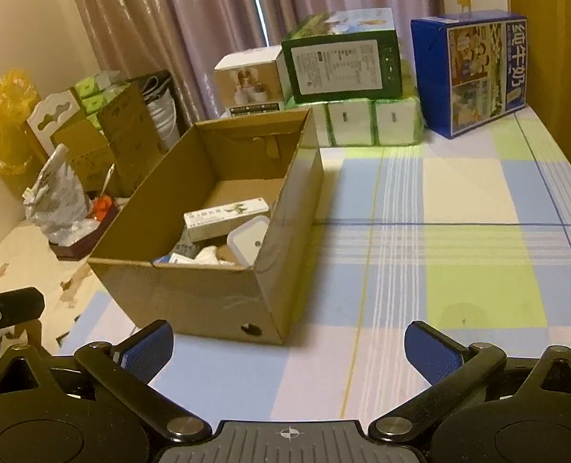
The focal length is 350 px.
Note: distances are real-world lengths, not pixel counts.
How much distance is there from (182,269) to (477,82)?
634 mm

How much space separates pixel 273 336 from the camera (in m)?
0.38

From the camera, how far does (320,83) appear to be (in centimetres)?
61.7

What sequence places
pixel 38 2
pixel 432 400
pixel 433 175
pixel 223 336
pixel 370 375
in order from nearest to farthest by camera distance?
pixel 432 400 < pixel 370 375 < pixel 223 336 < pixel 433 175 < pixel 38 2

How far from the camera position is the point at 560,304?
13.16 inches

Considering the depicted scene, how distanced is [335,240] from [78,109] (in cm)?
153.6

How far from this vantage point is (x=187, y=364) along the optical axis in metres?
0.40

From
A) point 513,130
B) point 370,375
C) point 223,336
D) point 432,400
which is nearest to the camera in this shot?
point 432,400

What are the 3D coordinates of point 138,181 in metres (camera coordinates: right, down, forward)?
(-0.619, -0.212, 1.408)

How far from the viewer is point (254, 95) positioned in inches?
27.45

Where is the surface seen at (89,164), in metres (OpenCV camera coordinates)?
(-0.781, -0.270, 1.251)

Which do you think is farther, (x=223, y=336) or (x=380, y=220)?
(x=380, y=220)

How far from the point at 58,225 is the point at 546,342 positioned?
4.585 ft

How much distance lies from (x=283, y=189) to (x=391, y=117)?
34.4 centimetres

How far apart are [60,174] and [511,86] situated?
142.6 cm

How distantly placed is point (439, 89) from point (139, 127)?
1277mm

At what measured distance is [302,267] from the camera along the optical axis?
47.3cm

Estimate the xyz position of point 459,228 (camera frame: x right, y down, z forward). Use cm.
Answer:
(25.0, -0.6, 46.9)

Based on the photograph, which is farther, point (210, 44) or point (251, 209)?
point (210, 44)

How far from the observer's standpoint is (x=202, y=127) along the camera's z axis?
0.61 m

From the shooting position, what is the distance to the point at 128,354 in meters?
0.09

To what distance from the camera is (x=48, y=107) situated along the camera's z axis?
4.337ft

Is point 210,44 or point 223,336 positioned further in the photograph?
point 210,44
